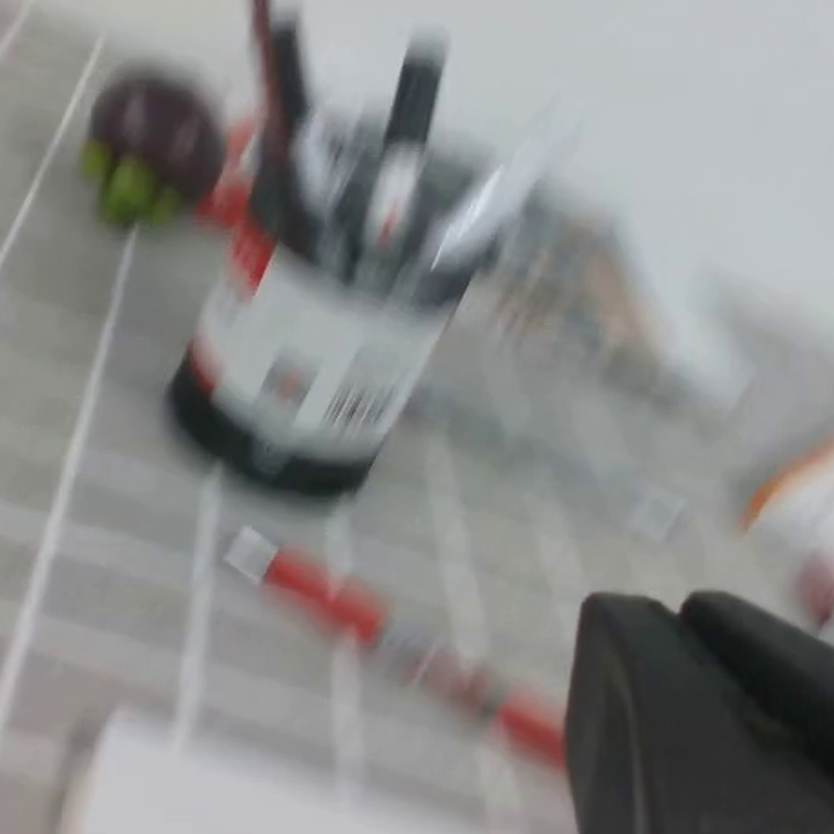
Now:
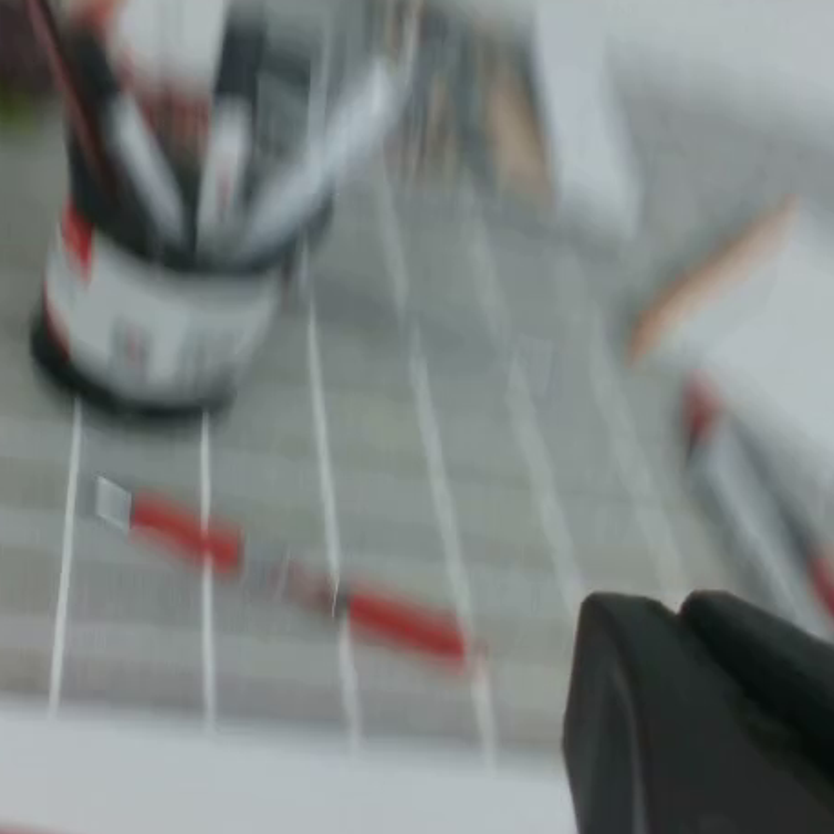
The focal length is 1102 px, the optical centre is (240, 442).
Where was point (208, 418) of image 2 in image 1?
[346, 497]
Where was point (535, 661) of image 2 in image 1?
hidden
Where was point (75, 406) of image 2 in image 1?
[212, 464]
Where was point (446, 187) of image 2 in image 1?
[555, 354]
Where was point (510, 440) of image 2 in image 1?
[640, 581]
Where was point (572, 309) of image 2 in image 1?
[686, 478]
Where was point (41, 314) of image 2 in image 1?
[186, 370]
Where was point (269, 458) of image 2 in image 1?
[400, 550]
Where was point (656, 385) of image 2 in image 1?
[778, 559]
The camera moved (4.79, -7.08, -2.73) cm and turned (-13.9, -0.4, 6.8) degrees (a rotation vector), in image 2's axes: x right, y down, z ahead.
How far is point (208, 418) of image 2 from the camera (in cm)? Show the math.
Match in image 1: (346, 497)
Lens distortion: small
Corrected for the turn = (346, 497) rotated by (13.9, 0.4, -6.8) degrees = (346, 214)
Disparity in y = 214 - 418 = -204 px
Pixels from centre = 214 - 442 = -228 px
Depth = (focal length * move down - pixels from centre * move ahead) / disparity = (1102 * (-7.08) - (-228) * (-2.73)) / (-204) = (-7802.16 - 622.44) / (-204) = -8424.6 / (-204) = 41.3 cm
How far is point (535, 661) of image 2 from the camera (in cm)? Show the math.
Match in image 1: hidden, so can't triangulate
Estimated depth ~ 39.6 cm
